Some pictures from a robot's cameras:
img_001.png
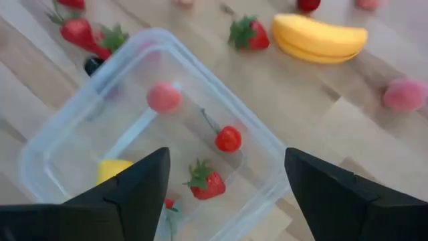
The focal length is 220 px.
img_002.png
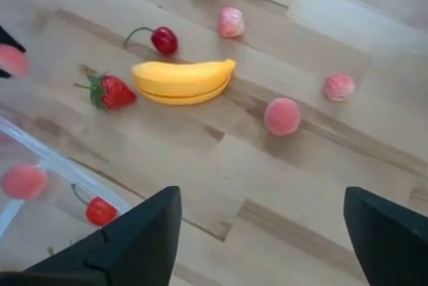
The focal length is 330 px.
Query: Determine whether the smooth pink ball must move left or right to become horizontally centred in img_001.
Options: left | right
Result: left
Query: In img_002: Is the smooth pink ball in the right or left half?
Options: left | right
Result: right
